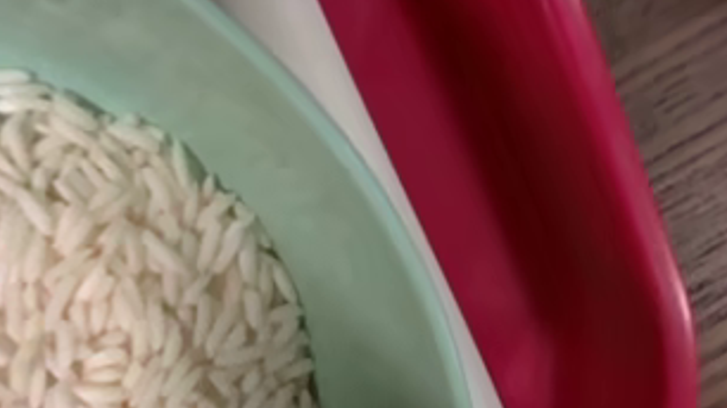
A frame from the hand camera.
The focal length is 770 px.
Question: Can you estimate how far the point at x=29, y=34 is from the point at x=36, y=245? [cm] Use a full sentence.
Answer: The point at x=36, y=245 and the point at x=29, y=34 sit about 2.4 cm from each other.

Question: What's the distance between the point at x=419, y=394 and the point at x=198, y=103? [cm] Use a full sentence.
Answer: Going straight from the point at x=419, y=394 to the point at x=198, y=103 covers 4.0 cm.

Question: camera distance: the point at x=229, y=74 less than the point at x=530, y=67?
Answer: yes

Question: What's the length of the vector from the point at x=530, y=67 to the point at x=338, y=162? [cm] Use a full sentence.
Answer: A string stretched from the point at x=530, y=67 to the point at x=338, y=162 would measure 3.8 cm.

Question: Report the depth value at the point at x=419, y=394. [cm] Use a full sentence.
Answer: Seen from the camera, the point at x=419, y=394 lies at a depth of 8.3 cm.

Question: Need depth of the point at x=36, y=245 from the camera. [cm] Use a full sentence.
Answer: In this image, the depth of the point at x=36, y=245 is roughly 9.1 cm.

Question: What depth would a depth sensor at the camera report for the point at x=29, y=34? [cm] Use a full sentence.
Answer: Looking through the camera, the point at x=29, y=34 is about 8.6 cm away.

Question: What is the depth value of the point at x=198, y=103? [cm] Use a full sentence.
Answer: The depth of the point at x=198, y=103 is 8.5 cm.

